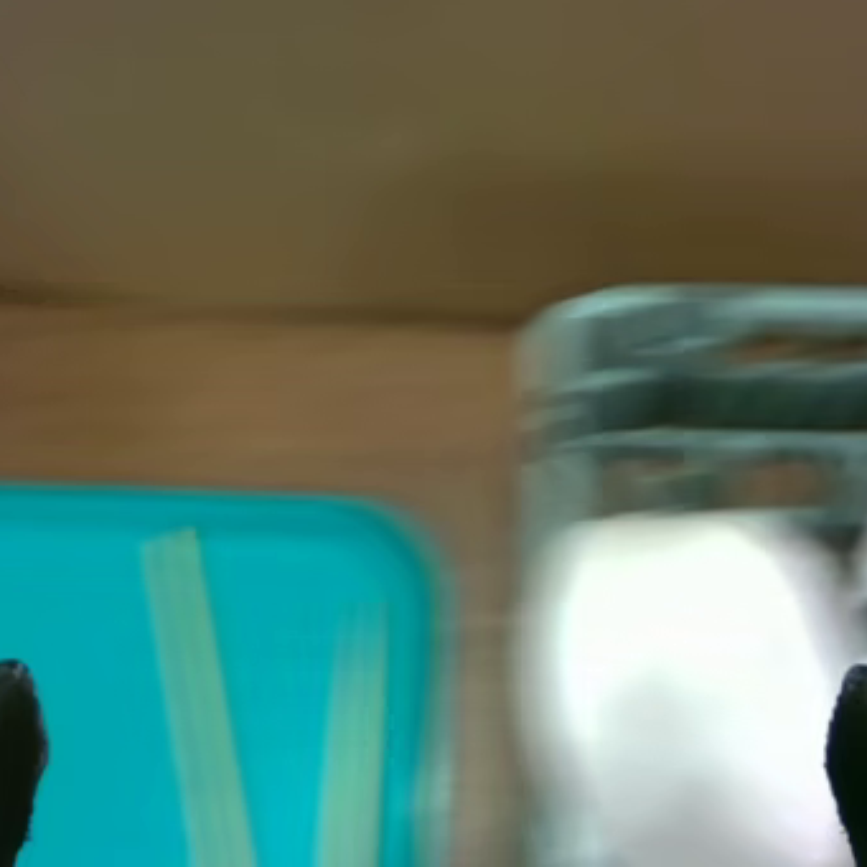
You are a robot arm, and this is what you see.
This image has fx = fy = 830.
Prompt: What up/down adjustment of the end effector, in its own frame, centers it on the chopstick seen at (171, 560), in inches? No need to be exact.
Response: 6 inches down

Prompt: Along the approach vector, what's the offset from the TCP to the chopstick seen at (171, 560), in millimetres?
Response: 230 millimetres

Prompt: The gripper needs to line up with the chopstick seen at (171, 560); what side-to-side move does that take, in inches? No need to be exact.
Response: 5 inches to the left

